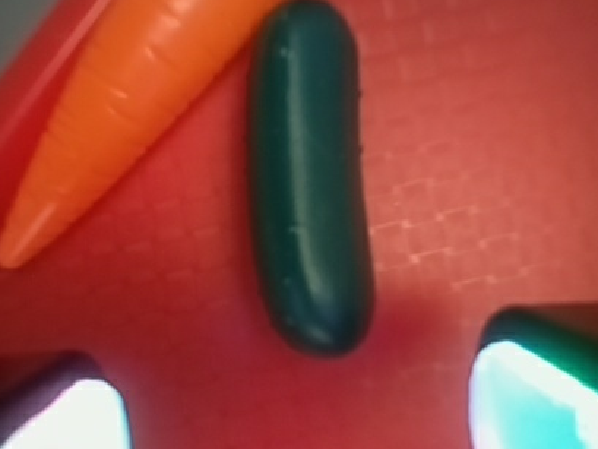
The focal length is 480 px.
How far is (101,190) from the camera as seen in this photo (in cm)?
10.2

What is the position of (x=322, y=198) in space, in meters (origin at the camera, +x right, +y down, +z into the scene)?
(0.004, -0.005, 0.092)

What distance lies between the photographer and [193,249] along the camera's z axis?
0.111m

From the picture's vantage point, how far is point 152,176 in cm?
11.2

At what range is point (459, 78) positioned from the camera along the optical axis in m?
0.115

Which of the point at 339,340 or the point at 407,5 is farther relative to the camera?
the point at 407,5

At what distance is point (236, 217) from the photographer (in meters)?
0.111

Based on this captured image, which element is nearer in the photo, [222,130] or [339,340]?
[339,340]

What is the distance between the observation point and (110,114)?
0.096 meters

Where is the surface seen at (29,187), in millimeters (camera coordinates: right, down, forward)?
(-56, -8, 99)

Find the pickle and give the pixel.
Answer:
(309, 179)

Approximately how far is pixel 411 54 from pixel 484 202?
0.131ft

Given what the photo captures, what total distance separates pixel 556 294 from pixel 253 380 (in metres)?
0.073

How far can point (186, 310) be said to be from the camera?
10.9 centimetres

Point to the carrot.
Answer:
[148,68]

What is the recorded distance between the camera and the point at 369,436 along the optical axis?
10.8 cm

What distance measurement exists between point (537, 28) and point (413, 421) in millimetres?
100

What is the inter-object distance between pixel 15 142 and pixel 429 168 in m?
0.095
